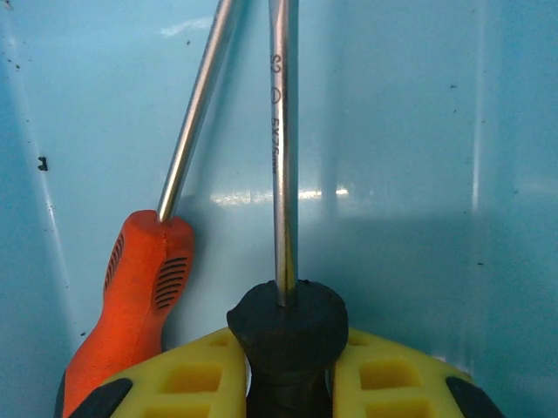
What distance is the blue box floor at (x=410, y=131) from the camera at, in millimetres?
80 mm
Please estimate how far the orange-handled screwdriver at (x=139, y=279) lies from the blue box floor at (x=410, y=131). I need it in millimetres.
77 mm
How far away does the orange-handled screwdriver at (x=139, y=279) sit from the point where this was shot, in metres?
0.090 m
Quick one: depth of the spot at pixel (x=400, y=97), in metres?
0.079 m
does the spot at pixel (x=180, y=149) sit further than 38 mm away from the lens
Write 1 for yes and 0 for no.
1
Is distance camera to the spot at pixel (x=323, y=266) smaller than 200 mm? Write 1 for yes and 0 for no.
1
